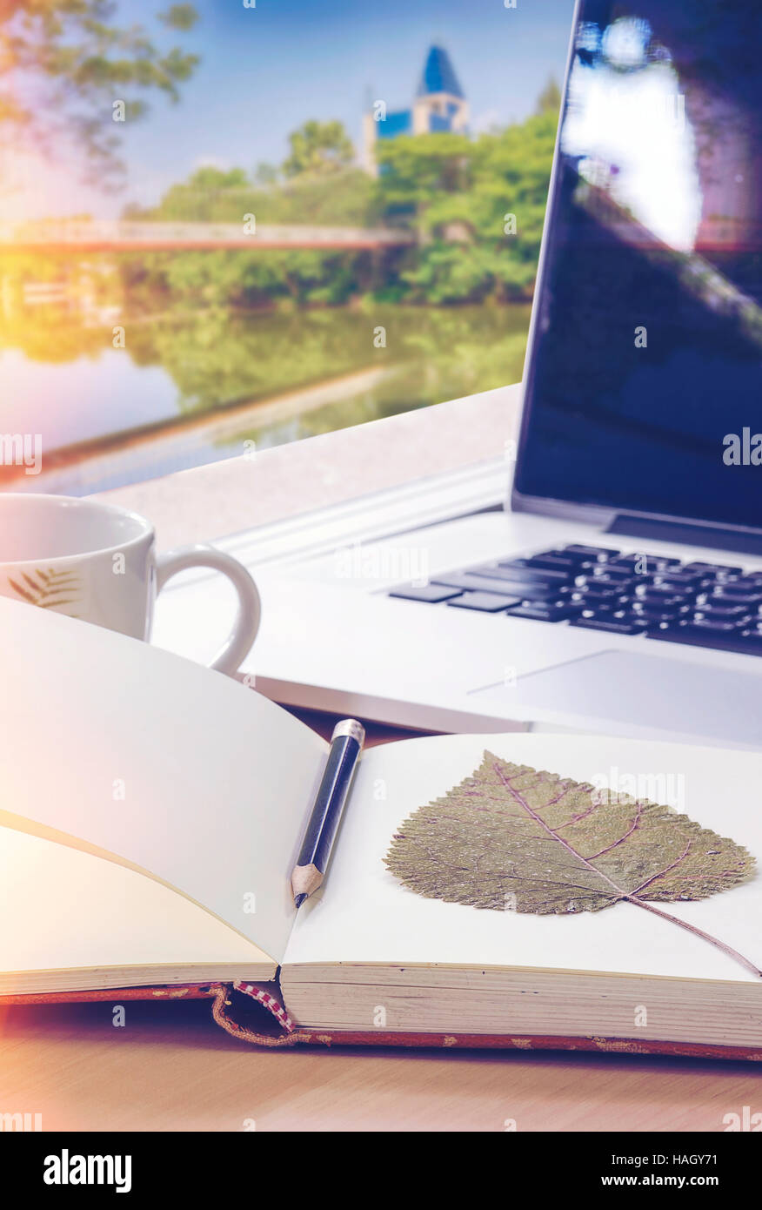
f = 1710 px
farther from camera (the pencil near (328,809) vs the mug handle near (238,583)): the mug handle
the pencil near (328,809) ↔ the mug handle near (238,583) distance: 6.3 inches
